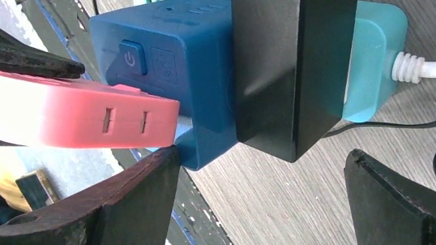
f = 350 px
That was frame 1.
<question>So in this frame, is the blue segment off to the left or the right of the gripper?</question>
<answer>Left</answer>
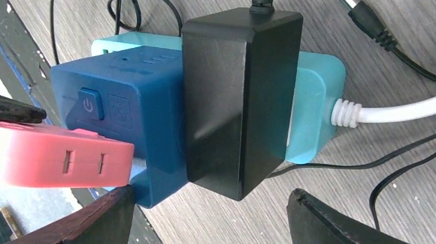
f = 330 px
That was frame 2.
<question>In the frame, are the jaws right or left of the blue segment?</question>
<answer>Right</answer>
